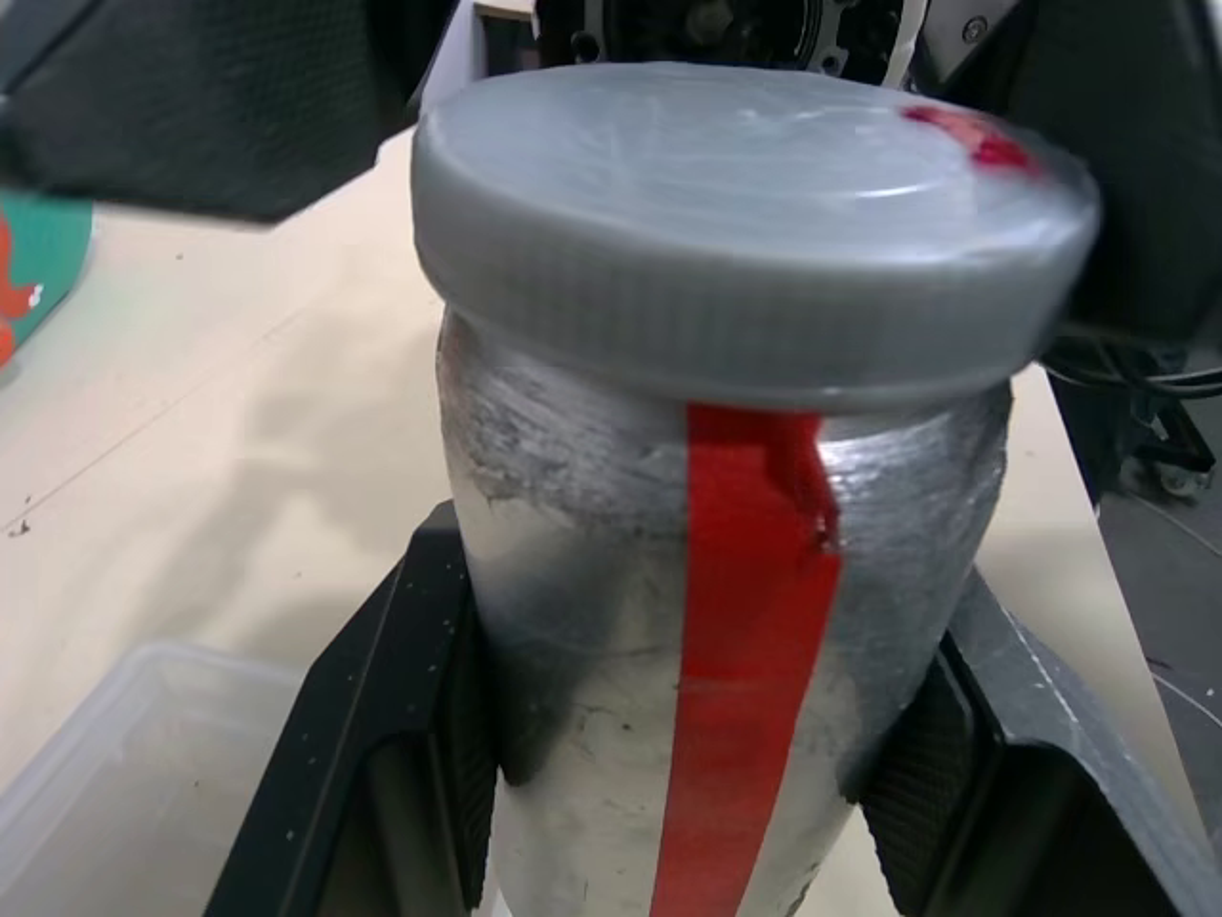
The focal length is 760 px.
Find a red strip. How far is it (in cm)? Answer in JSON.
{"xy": [732, 663], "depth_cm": 5.7}
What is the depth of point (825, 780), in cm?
6.6
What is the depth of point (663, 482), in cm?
5.3
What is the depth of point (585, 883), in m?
0.075
